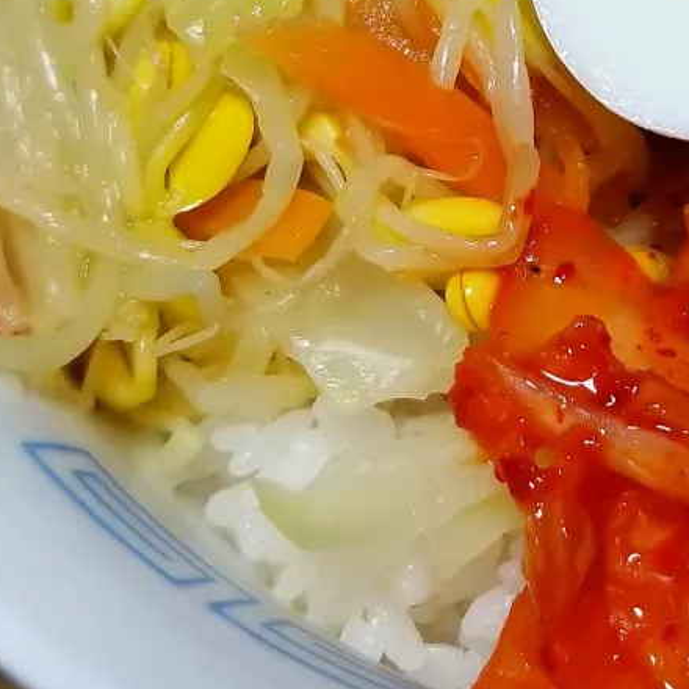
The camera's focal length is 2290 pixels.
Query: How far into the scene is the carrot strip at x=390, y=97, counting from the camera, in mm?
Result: 179
